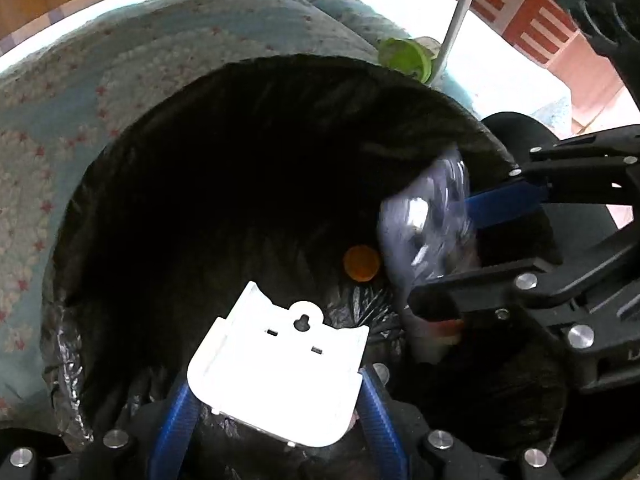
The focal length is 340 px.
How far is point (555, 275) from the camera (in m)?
0.072
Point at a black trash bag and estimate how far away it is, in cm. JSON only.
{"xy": [264, 169], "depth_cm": 18.9}
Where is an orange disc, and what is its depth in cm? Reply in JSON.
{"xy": [359, 262], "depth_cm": 27.7}
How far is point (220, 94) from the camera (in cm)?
12.5
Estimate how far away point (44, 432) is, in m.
0.221
